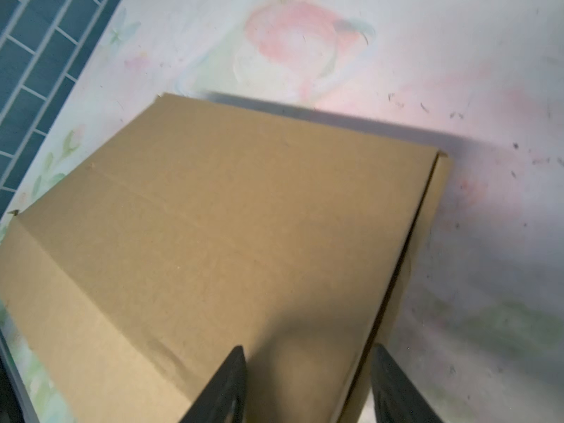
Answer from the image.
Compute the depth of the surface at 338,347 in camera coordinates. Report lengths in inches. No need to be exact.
That's 4 inches.
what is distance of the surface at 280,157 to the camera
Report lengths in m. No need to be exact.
The depth is 0.16 meters.
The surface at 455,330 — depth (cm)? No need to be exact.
Somewhere near 14 centimeters.
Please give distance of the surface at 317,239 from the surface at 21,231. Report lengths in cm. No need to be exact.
Around 23 centimeters, point to point.
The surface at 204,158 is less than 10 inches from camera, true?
Yes.
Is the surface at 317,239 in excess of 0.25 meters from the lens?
No.
